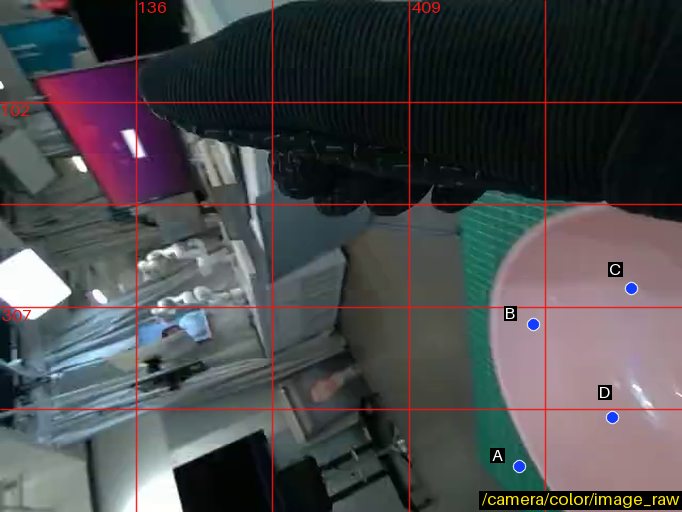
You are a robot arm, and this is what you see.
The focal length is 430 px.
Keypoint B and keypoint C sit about 5.5 centimetres from each other.
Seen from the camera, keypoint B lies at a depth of 25.6 centimetres.
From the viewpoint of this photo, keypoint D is 24.6 centimetres away.
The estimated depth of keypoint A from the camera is 45.9 centimetres.
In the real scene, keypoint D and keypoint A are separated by 25.4 centimetres, point to point.
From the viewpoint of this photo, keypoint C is 22.6 centimetres away.
